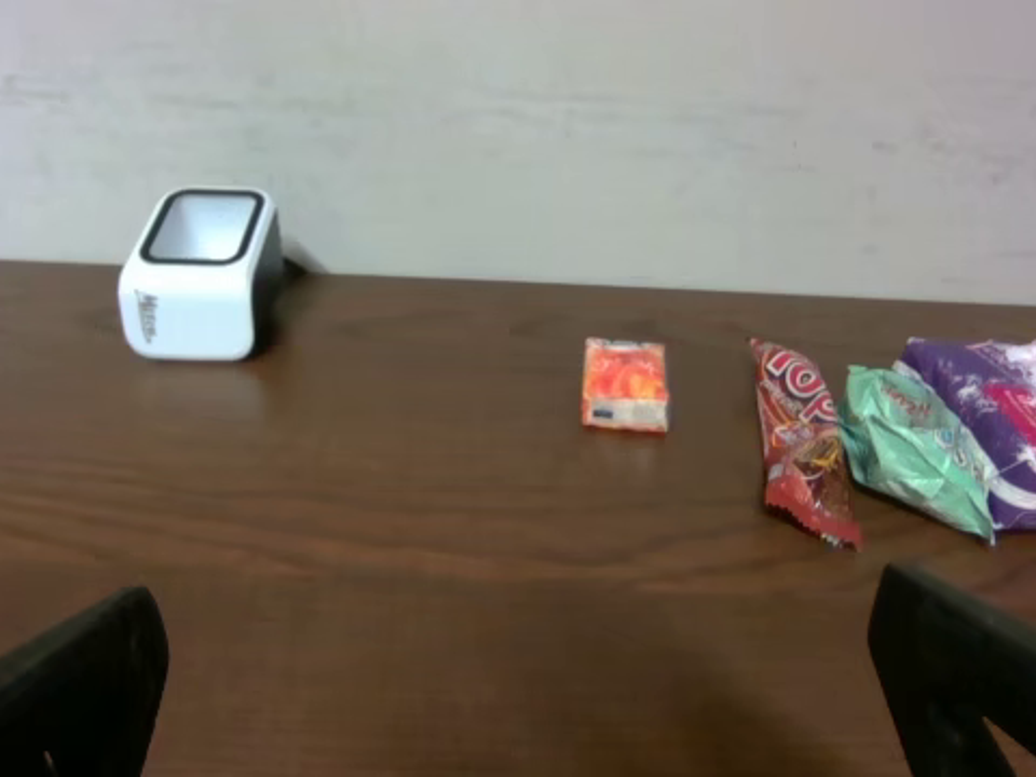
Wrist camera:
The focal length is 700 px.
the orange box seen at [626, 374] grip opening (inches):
2.0
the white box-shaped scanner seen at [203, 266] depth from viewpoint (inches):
17.9
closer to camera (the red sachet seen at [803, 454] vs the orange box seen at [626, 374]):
red sachet
